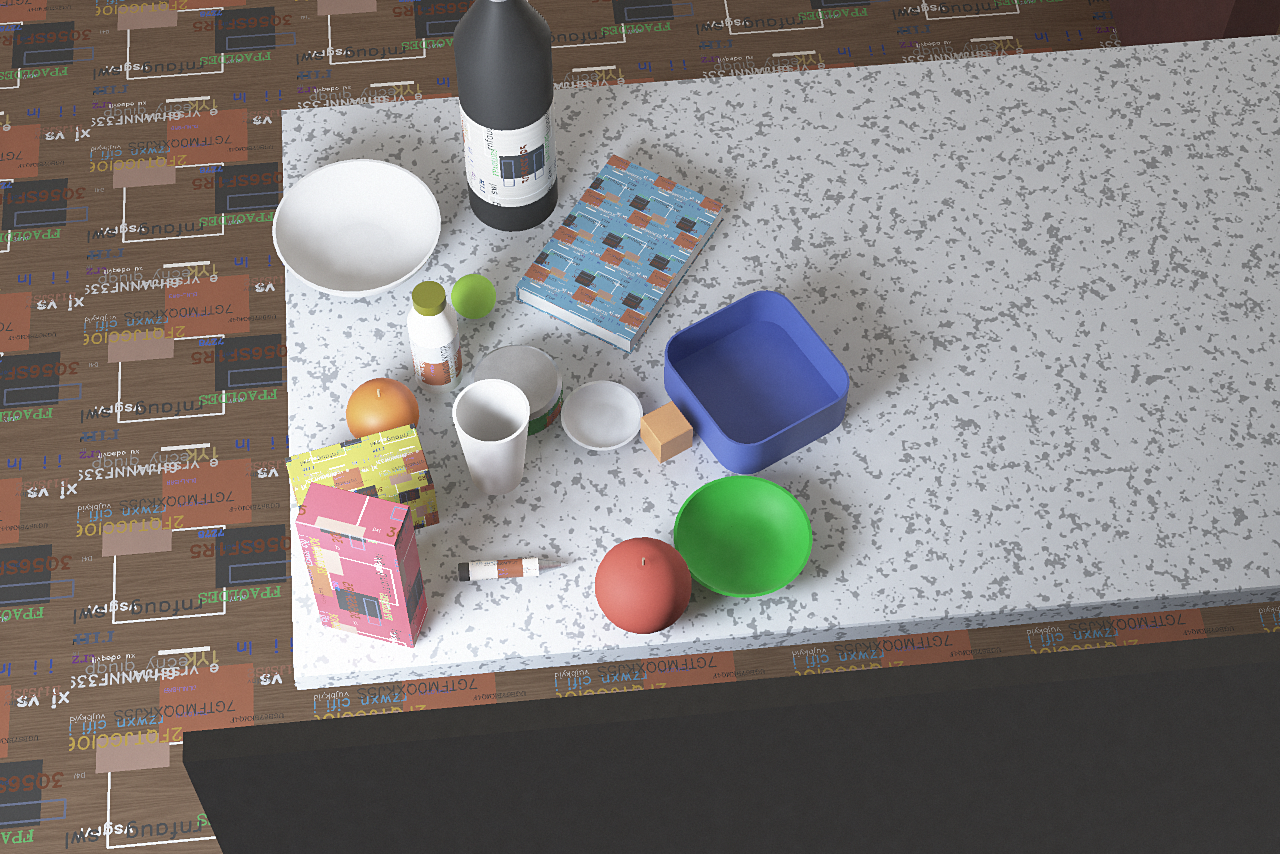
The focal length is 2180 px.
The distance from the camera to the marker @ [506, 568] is 1.9 metres.
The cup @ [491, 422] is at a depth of 2.0 metres.
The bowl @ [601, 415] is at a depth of 2.0 metres.
